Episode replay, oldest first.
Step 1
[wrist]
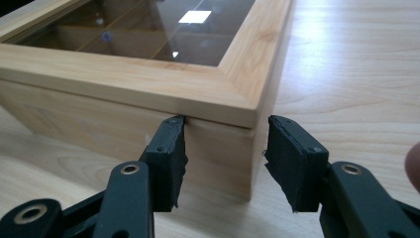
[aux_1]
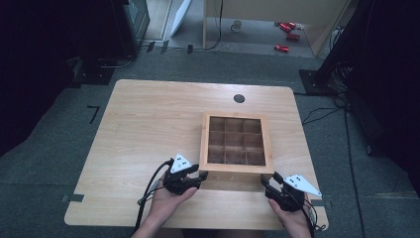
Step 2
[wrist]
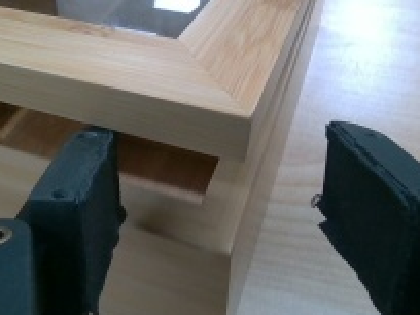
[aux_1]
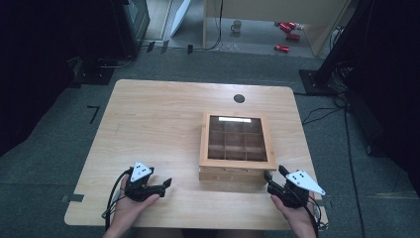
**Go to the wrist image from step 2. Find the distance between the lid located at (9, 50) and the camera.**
9 cm.

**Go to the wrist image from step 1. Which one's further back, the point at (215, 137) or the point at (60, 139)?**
The point at (60, 139).

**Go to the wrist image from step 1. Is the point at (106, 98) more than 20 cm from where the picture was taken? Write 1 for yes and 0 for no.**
0

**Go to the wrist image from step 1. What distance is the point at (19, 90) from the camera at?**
15 cm.

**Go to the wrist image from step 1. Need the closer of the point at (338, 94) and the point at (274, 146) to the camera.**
The point at (274, 146).

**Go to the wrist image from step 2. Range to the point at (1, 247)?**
6 cm.

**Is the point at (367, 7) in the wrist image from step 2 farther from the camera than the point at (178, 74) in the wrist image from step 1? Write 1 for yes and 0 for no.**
1

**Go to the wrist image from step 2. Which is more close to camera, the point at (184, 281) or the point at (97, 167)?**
The point at (97, 167).

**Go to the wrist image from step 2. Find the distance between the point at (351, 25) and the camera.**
31 cm.

